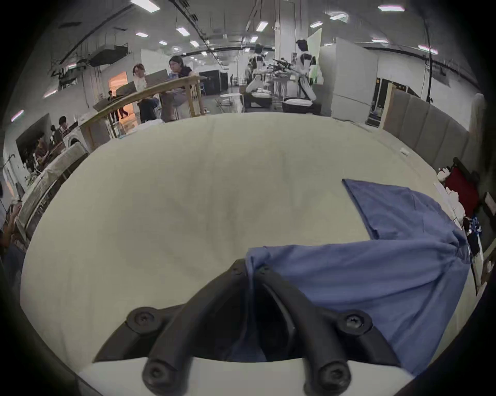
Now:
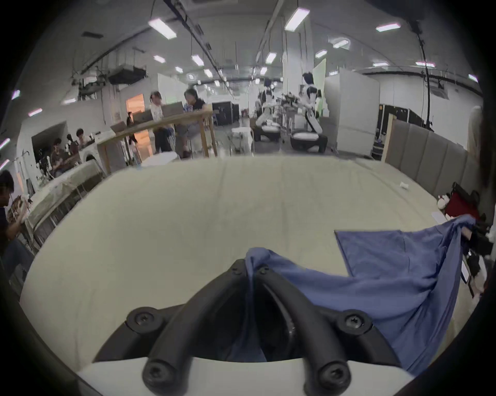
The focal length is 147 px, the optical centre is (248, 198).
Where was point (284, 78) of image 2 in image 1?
[276, 46]
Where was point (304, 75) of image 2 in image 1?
[298, 42]
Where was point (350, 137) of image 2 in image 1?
[345, 106]
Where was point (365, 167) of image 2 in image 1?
[365, 129]
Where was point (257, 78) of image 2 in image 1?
[247, 47]
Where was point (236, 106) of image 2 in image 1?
[225, 74]
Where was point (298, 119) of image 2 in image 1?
[291, 86]
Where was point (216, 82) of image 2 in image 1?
[203, 52]
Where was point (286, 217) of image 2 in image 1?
[287, 165]
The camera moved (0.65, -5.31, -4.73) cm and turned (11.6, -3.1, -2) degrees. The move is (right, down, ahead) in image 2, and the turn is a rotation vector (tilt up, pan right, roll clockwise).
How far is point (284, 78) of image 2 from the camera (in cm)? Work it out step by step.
Match in image 1: (276, 46)
Lens distortion: too large to triangulate
Depth by eye ~ 418.9 cm
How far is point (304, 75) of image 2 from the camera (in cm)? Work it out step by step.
Match in image 1: (298, 42)
Lens distortion: too large to triangulate
Depth by eye ~ 192.6 cm
